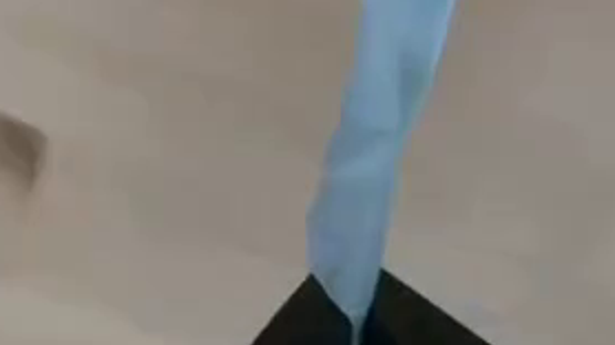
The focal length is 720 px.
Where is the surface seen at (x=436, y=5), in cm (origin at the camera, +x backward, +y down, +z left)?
(-13.8, -3.2, -2.5)

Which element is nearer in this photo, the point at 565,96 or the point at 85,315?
the point at 565,96

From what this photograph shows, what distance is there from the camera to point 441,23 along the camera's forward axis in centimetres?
13.9

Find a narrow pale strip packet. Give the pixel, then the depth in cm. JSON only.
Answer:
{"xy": [399, 34], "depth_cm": 14.1}

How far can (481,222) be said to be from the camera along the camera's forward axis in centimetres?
16.1

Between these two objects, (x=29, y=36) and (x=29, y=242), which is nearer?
(x=29, y=36)

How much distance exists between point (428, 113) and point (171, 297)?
3.06 inches

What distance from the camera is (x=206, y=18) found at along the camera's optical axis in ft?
0.462

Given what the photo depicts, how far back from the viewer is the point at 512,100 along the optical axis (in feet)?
0.481

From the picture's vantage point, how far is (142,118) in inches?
5.98

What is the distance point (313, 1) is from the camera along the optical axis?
0.138 m

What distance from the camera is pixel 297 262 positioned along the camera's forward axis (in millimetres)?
169

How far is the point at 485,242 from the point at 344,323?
88 millimetres

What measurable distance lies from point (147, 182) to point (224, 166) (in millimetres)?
18

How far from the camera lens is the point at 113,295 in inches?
6.95

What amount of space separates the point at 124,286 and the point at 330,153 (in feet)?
0.208

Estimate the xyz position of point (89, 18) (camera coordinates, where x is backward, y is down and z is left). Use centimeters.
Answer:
(-14.1, -3.1, 4.4)

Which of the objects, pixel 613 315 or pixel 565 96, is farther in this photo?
pixel 613 315
